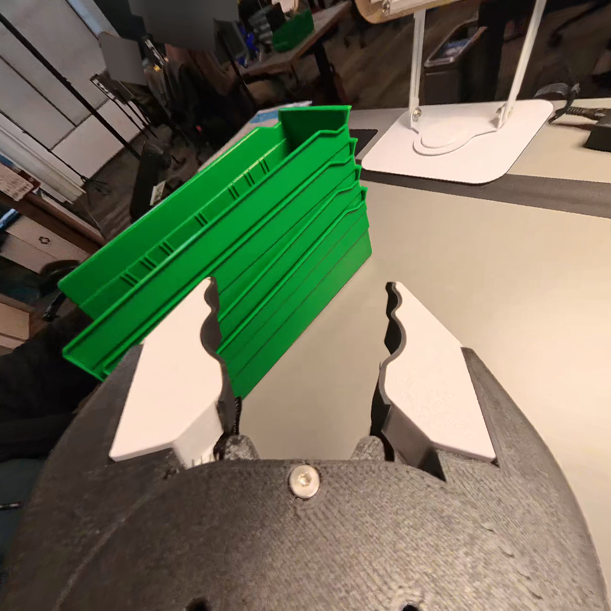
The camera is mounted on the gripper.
1. Distance of the spot at column 192, row 301 from the lens?
109 millimeters
2. Would you say the spot at column 527, row 69 or the spot at column 502, row 209 is farther from the camera?
The spot at column 527, row 69
3. How far into the scene is the spot at column 354, row 405, counting from the camera?
268 millimeters
